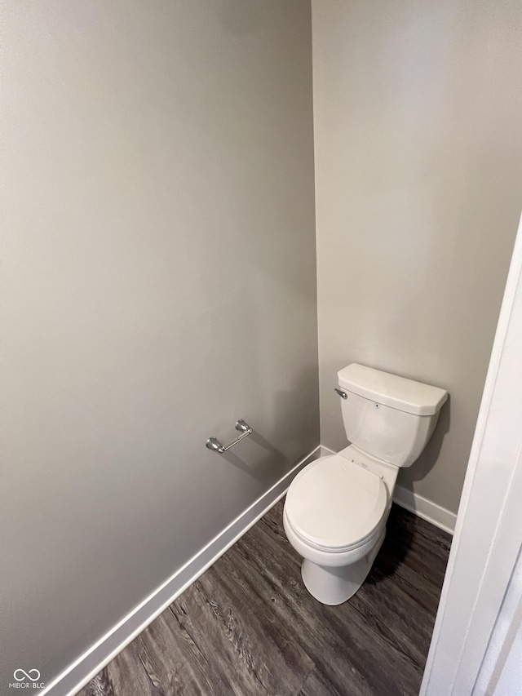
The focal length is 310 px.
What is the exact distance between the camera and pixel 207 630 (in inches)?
49.7

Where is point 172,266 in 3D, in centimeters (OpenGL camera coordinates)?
(-30, 28, -107)

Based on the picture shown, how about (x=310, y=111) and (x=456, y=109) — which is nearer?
(x=456, y=109)

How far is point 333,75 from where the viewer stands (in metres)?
1.28

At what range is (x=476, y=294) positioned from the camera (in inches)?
45.3

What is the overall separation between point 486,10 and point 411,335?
3.39 ft

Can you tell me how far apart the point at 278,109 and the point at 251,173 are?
0.29m

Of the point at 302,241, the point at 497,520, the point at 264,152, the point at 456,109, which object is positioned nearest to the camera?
the point at 497,520

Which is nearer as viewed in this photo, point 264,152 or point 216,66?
point 216,66

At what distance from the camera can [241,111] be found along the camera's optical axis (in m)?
1.14

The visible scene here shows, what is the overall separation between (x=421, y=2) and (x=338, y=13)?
33cm

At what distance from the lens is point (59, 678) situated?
1.09 m

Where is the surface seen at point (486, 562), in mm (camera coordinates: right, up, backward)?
(360, -342, -502)

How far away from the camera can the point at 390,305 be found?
1.39 m

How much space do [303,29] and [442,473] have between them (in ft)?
6.53

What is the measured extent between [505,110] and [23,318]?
4.93 ft

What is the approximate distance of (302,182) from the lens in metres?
1.42

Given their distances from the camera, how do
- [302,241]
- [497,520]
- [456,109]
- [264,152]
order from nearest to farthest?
1. [497,520]
2. [456,109]
3. [264,152]
4. [302,241]

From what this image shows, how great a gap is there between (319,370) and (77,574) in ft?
4.48

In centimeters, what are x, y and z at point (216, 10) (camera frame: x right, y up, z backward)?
(-14, 107, -100)

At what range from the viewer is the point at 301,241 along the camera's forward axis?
1.50 metres

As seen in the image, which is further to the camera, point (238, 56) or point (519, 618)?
point (238, 56)

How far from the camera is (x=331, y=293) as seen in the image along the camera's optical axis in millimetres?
1597
